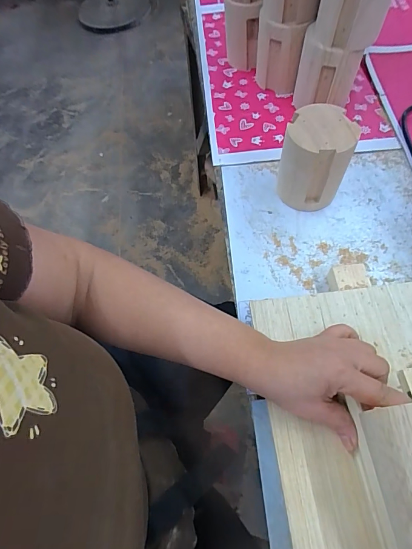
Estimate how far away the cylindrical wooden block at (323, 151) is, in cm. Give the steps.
Edge pixels: (333, 104), (293, 208)
True size ≈ 13.5 cm
Size in the image = √((333 − 293)² + (208 − 104)²) = 111 px
Focal length ≈ 350 px
Distance = focal length × true size ÷ size in the image = 350 × 13.5 ÷ 111 = 42.6 cm
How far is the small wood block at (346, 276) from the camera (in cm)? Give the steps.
Edge pixels: (327, 279), (367, 274)
True size ≈ 4.6 cm
Size in the image = √((367 − 327)² + (279 − 274)²) = 40 px
Distance = focal length × true size ÷ size in the image = 350 × 4.6 ÷ 40 = 40.2 cm
